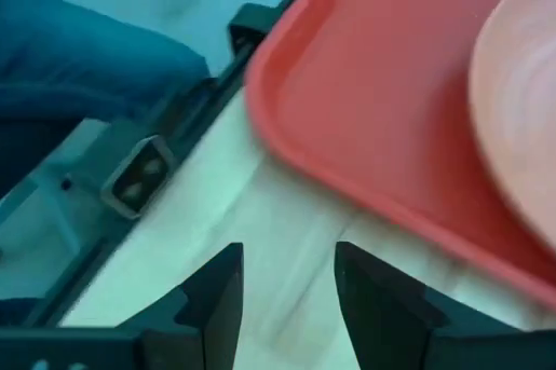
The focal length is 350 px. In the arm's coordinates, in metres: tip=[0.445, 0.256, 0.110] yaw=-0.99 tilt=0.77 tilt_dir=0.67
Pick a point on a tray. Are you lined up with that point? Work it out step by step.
Tray: at (358, 66)
Spot straight below the gripper: (288, 296)
Error right in the image ~ 0.055 m
Error up in the image ~ 0.157 m
Image right, in the arm's axes = (cos(yaw), sin(yaw)) = (cos(-0.99), sin(-0.99)) = (0.549, -0.836)
Image up, in the arm's axes = (-sin(yaw), cos(yaw)) = (0.836, 0.549)
Move = error right * image right + error up * image up = 0.055 * (0.549, -0.836) + 0.157 * (0.836, 0.549) = (0.161, 0.040) m
Goal = tip + move = (0.445, 0.256) + (0.161, 0.040) = (0.606, 0.296) m
Distance to move = sqrt(0.161**2 + 0.040**2) = 0.166 m
Lined up (within 0.02 m)? 0.166 >= 0.02, so no
